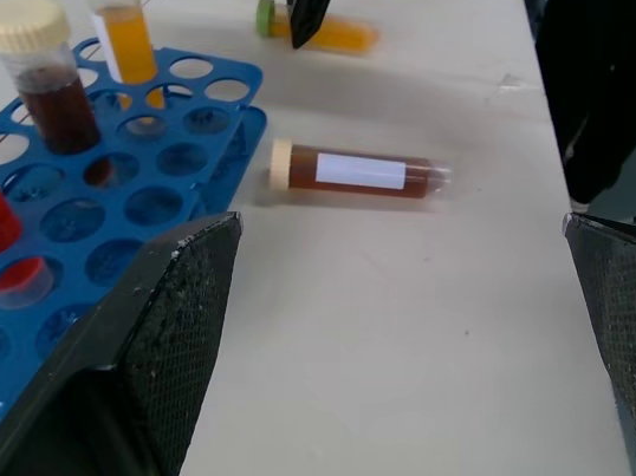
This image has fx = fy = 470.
how long is the cream-capped brown test tube at pixel [297, 165]
Report lengths in mm.
around 115 mm
Does the cream-capped brown test tube at pixel [297, 165] measure less than 15 mm from side to side? Write 1 for yes and 0 for no.
0
What is the distance between the camera and the cream-capped brown test tube at pixel [297, 165] (mm)?
The cream-capped brown test tube at pixel [297, 165] sits about 291 mm away.
